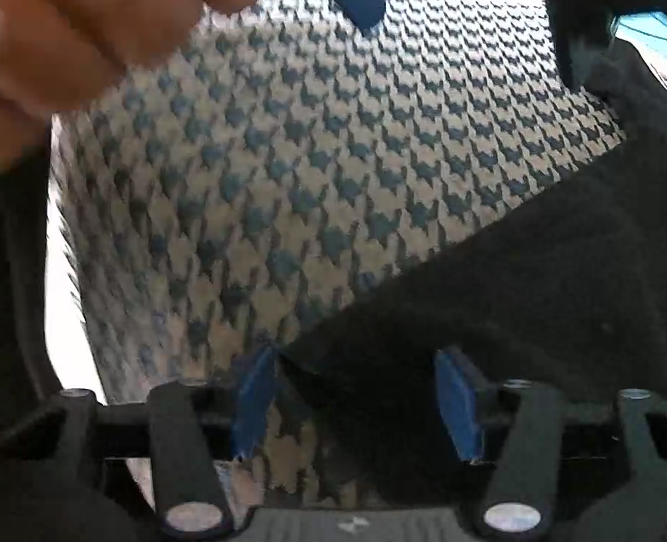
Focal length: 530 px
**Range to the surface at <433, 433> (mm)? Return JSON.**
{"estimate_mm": 158}

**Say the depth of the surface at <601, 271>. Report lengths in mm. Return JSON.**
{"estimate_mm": 217}

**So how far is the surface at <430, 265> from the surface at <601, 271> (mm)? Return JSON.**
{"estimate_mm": 82}

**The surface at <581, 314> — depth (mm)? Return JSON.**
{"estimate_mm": 199}

